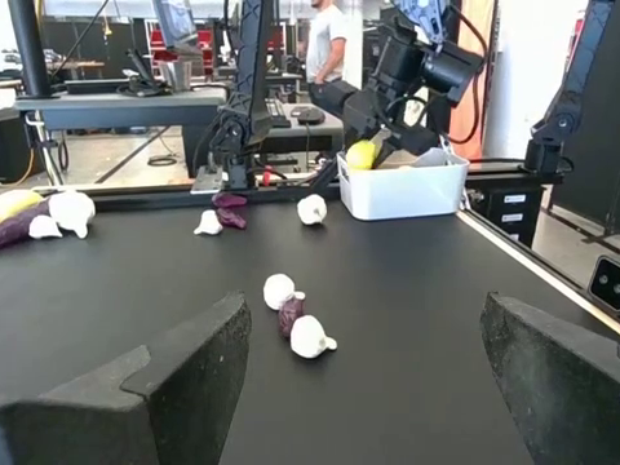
how far should the hand go to the side and up or down to be in front of the white garlic bulb at column 310, row 341
Roughly is fine.
Answer: 1 in left / 6 in down.
Along the gripper's pointing direction, would the white garlic bulb at column 310, row 341 lie beyond a 4 in advance? True or false?
Answer: True.
